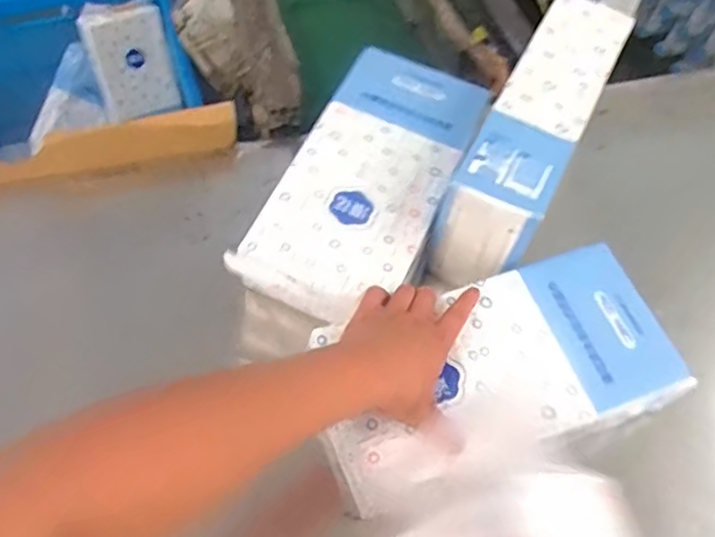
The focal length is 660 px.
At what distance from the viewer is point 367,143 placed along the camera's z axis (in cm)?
70.7

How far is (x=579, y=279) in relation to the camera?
0.635 meters

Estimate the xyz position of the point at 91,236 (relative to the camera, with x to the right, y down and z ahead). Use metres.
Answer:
(-0.308, -0.037, 0.768)

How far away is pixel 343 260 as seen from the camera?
63.6 centimetres

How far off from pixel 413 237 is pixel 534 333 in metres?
0.147

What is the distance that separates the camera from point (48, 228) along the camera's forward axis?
762 millimetres

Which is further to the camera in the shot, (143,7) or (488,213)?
(143,7)

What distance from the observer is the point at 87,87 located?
1.457 metres

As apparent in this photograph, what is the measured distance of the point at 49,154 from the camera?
739 millimetres

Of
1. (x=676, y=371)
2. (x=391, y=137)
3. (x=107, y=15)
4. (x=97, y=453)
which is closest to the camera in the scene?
(x=97, y=453)

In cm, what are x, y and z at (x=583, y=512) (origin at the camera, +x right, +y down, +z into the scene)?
(14.5, 15.7, 42.6)

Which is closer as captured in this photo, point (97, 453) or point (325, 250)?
point (97, 453)

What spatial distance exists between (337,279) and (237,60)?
627 mm

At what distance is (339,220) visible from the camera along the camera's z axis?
654 mm

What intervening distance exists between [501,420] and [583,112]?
12.43 inches

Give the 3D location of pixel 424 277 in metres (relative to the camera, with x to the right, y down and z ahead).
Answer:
(0.074, 0.009, 0.727)

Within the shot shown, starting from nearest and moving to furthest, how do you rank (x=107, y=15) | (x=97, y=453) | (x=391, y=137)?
1. (x=97, y=453)
2. (x=391, y=137)
3. (x=107, y=15)

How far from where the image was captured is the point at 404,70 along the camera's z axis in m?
0.757

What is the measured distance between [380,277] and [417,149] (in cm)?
15.9

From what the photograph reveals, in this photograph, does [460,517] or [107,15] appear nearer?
[460,517]

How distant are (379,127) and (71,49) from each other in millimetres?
1022

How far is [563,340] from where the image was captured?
60.7 centimetres

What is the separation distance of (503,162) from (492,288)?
0.118 metres
